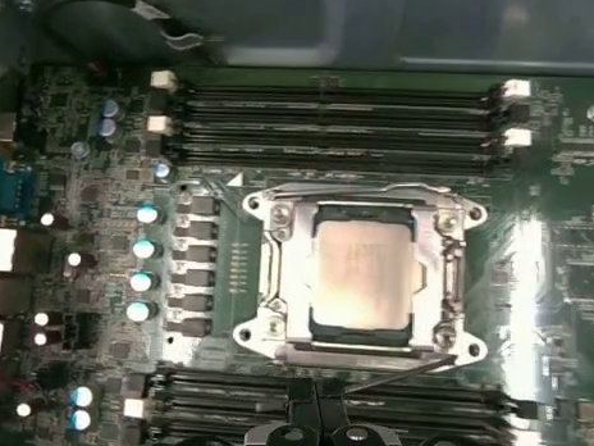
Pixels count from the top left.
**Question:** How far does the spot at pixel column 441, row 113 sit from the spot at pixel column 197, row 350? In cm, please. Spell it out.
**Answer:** Fifteen centimetres

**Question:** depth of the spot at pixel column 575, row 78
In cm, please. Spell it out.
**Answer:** Twenty-two centimetres

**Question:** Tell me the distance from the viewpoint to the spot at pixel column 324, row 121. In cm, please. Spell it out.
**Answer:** Twenty-two centimetres

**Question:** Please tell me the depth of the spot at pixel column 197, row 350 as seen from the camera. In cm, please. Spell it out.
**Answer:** Twenty-one centimetres

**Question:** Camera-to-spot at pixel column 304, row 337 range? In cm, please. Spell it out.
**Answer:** Twenty-one centimetres

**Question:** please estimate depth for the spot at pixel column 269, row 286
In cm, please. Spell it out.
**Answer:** Twenty-one centimetres

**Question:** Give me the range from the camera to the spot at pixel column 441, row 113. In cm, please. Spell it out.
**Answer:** Twenty-two centimetres

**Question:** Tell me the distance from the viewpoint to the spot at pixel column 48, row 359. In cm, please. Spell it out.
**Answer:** Twenty-one centimetres

